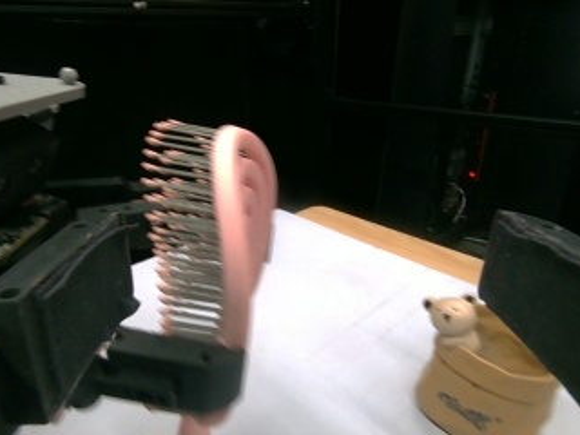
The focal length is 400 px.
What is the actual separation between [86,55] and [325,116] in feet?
2.80

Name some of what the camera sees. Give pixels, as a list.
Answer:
- brush (240, 225)

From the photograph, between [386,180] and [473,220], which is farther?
[473,220]

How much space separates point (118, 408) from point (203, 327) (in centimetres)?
24.2

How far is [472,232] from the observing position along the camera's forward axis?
197.3cm

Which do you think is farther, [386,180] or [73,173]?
[386,180]

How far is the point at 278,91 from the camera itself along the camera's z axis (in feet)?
4.90

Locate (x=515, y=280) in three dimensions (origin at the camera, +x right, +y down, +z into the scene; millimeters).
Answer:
(48, 13, 86)

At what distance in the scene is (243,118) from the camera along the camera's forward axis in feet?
4.69

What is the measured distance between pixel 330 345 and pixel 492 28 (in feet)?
6.29

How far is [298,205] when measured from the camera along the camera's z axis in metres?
1.73

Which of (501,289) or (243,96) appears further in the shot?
(243,96)

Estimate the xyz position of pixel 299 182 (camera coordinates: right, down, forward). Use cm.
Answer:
(4.0, -15.0, 167.6)

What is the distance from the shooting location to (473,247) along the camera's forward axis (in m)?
1.89

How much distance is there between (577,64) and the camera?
135.9cm

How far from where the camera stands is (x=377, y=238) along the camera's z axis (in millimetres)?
610

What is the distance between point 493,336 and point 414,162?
1.33 metres

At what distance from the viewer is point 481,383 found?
0.25 meters
